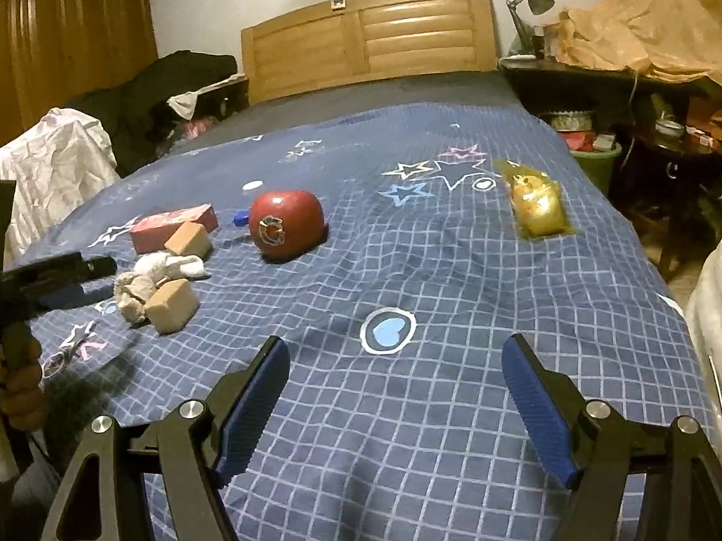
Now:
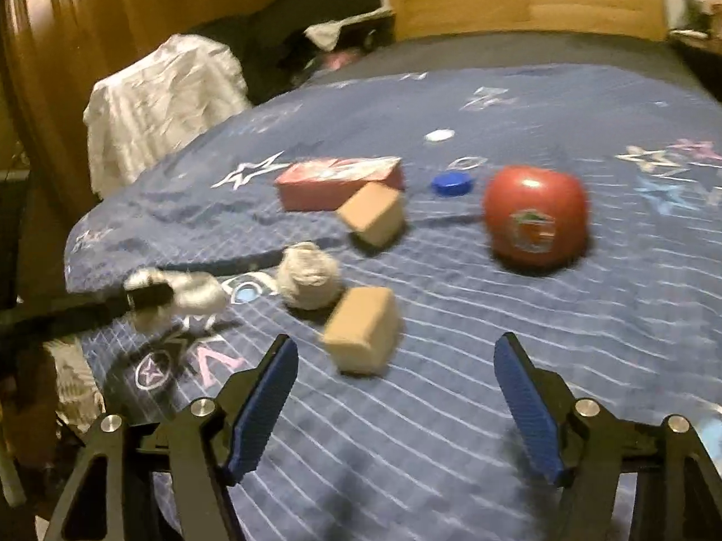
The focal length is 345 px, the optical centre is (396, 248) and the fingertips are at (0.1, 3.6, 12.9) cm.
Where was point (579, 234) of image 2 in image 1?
[315, 229]
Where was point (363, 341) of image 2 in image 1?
[165, 305]
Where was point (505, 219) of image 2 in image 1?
[258, 227]
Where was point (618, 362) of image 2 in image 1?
[320, 297]
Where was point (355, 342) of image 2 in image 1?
[159, 305]
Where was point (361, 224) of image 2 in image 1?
[178, 251]
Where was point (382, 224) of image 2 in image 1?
[192, 249]
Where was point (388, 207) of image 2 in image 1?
[195, 236]
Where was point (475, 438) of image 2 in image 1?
[225, 351]
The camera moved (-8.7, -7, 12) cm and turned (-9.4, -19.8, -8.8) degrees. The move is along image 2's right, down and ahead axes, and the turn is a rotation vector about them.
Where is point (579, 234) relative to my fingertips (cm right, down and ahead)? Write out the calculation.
Match in image 1: (315, 229)
Lens distortion: too large to triangulate
Depth ≈ 21.2 cm
Right of the camera ≈ 12.5 cm
Down from the camera ≈ -1.0 cm
Offset = (right, down, depth) - fingertips = (12.5, -1.0, 21.2) - (0.1, 3.6, 12.9) = (12.4, -4.6, 8.3) cm
Would the fingertips close on that exact spot? no
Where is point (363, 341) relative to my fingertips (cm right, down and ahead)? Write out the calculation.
Match in image 1: (165, 305)
Lens distortion: large, but it has little effect on this depth
Without the rotation = (165, 305) rotated by (9.4, 19.8, 8.8) degrees = (310, 221)
Disparity in y = 221 - 341 = -120 px
Pixels from centre = 221 - 248 = -27 px
Depth = (focal length × move down - pixels from centre × move ahead) / disparity = (345 × (-7) - (-27) × 12) / (-120) = (-2415 - (-324)) / (-120) = -2091 / (-120) = 17.4 cm
Right of the camera = (x - centre x) × depth / focal length = (363 - 396) × 17.4 / 345 = -1.7 cm
Down from the camera = (y - centre y) × depth / focal length = (341 - 248) × 17.4 / 345 = 4.7 cm
Offset = (right, down, depth) - fingertips = (-1.7, 4.7, 17.4) - (0.1, 3.6, 12.9) = (-1.8, 1.1, 4.5) cm
Would the fingertips close on that exact spot? no
